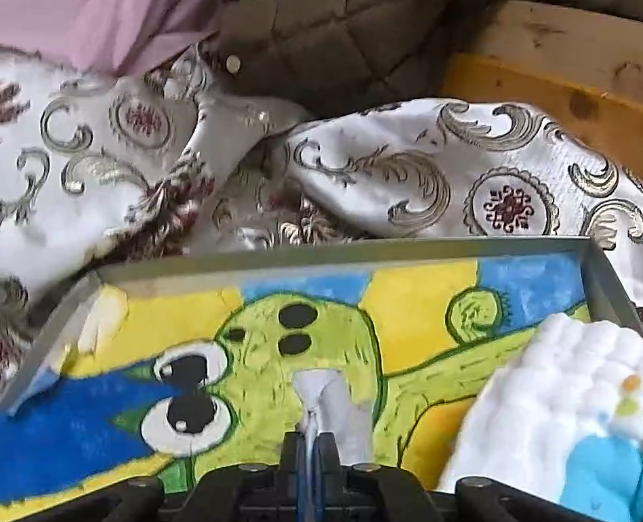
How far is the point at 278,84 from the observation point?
1.851 ft

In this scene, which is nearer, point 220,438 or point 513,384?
point 513,384

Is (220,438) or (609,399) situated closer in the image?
(609,399)

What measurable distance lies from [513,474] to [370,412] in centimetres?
11.3

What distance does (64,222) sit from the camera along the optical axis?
347 mm

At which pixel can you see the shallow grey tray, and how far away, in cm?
(605, 280), 26.1 cm

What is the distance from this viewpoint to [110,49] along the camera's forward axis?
2.281 ft

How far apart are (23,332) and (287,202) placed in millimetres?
277

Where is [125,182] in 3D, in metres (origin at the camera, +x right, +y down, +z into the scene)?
(-0.159, -0.067, 0.390)

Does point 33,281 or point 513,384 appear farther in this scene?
point 33,281

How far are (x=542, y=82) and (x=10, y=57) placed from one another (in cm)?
55.1

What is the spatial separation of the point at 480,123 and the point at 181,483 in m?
0.34

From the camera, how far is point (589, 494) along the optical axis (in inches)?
5.08

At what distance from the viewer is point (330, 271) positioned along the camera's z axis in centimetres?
33.3

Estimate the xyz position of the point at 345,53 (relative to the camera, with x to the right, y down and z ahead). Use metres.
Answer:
(0.026, -0.223, 0.508)

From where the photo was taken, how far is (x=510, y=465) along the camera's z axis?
0.15 m

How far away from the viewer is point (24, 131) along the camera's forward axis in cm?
38.2

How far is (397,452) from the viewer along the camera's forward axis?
226 mm

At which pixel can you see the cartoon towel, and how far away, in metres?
(606,473), 0.132 metres
